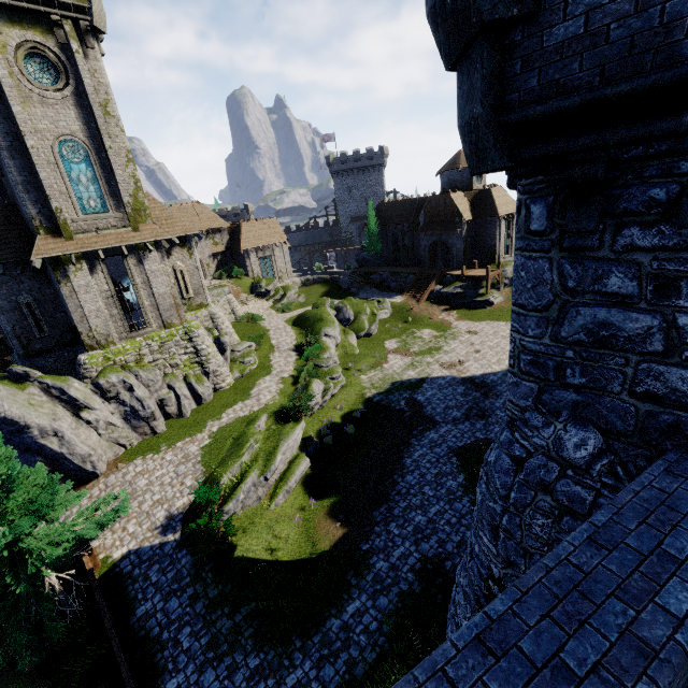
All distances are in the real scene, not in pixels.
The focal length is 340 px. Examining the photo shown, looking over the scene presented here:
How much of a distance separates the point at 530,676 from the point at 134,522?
18.0 meters

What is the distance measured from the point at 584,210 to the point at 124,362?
23964 millimetres

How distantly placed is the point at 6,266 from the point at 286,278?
109ft

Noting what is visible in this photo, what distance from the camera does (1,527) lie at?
1057 centimetres

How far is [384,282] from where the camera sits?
157 ft

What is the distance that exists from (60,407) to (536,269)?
23119 millimetres

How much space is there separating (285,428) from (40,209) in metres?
17.4

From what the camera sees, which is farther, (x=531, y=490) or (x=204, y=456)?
(x=204, y=456)

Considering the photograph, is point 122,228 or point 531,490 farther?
point 122,228

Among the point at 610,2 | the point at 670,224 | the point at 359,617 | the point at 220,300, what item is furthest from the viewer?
the point at 220,300

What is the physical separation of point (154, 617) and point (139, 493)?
5.94 m

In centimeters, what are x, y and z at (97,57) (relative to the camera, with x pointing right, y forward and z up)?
(-1327, 1850, 1541)

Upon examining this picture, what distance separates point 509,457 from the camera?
564 cm

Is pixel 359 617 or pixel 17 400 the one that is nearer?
pixel 359 617

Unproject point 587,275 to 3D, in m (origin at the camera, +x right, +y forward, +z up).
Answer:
(3.03, 4.28, 0.85)

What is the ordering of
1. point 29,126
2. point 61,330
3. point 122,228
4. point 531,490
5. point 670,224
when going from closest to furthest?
point 670,224, point 531,490, point 29,126, point 122,228, point 61,330

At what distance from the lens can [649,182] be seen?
3.61m

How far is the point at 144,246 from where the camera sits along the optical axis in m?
21.3

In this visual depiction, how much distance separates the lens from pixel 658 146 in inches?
137

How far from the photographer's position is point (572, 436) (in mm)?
4895

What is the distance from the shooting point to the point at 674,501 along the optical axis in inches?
140

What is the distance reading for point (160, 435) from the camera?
2066 centimetres

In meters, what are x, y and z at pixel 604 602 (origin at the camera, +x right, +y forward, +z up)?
(2.13, 2.81, -2.11)
